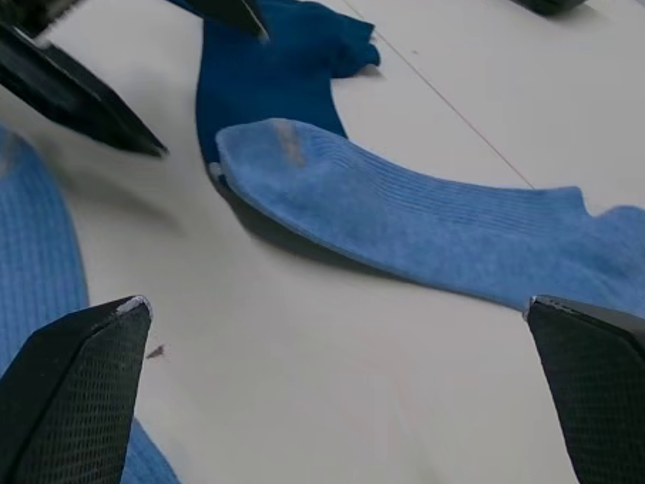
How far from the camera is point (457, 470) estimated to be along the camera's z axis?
19.0 centimetres

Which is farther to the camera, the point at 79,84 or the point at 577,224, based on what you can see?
the point at 577,224

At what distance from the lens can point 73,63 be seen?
21.4 cm

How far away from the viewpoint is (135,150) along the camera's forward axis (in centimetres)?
22.8

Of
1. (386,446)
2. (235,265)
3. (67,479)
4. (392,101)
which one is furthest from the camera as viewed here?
(392,101)

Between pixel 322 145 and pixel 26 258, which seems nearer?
pixel 26 258

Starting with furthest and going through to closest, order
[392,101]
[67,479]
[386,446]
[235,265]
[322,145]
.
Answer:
[392,101] → [322,145] → [235,265] → [386,446] → [67,479]

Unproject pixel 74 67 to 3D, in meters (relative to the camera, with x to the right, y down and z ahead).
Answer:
(-0.097, -0.068, 0.213)

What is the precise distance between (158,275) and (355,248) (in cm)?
8.2

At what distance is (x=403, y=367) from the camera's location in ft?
0.699

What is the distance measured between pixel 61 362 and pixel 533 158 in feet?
1.094

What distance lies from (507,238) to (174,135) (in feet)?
0.557

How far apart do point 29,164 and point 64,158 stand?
0.056 feet

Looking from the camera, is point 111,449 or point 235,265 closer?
point 111,449

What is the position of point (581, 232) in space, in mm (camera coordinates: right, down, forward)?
(132, -4, 289)

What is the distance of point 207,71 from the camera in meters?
0.314

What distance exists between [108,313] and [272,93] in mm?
251

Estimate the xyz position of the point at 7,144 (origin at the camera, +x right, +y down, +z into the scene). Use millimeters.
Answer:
(-138, -43, 237)

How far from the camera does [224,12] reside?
24.5 centimetres

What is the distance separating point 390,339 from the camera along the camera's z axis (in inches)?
8.73

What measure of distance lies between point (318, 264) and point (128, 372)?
155mm

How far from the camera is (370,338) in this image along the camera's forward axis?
0.219 meters

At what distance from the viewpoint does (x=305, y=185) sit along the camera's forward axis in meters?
0.248
